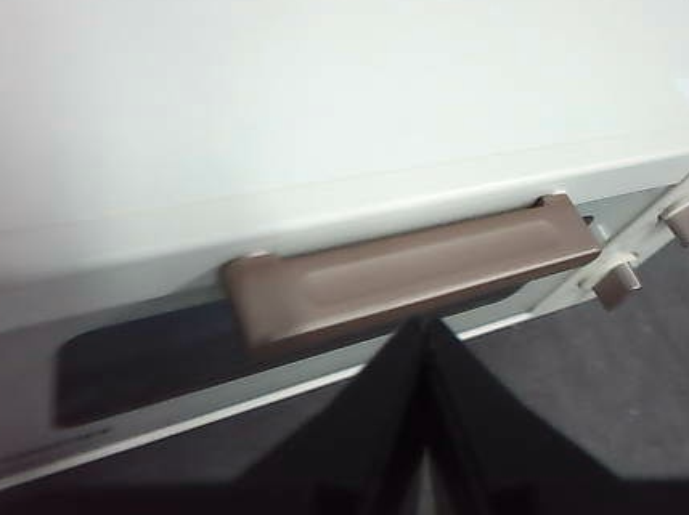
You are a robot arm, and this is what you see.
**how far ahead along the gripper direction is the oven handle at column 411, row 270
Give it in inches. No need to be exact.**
4 in

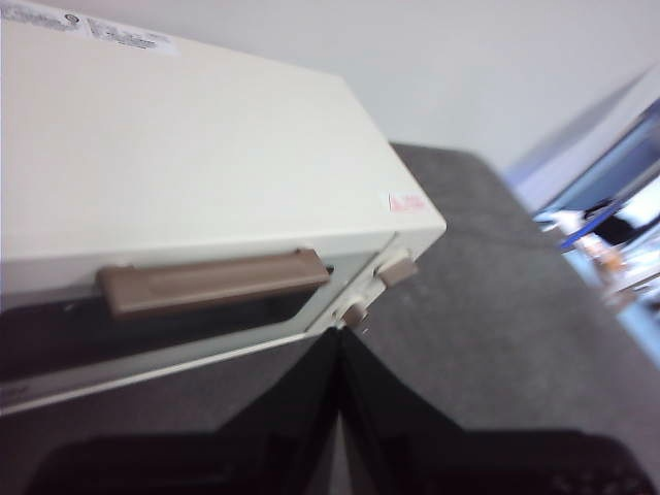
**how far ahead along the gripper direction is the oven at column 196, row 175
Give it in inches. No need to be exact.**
7 in

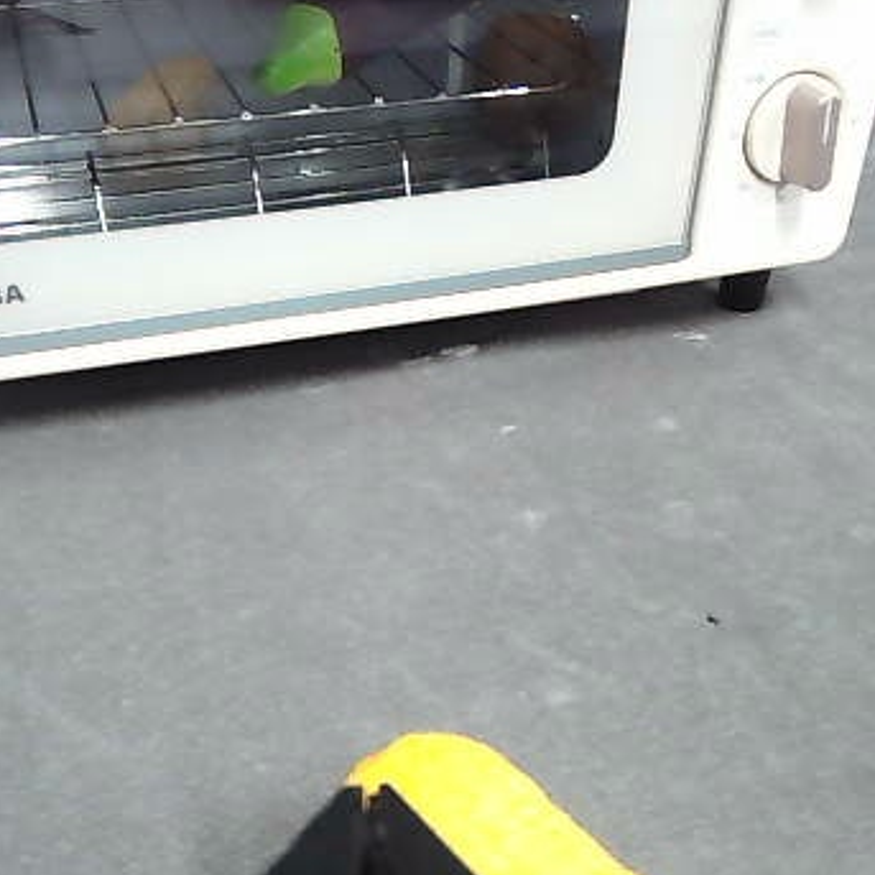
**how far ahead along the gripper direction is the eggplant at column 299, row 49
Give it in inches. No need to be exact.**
11 in

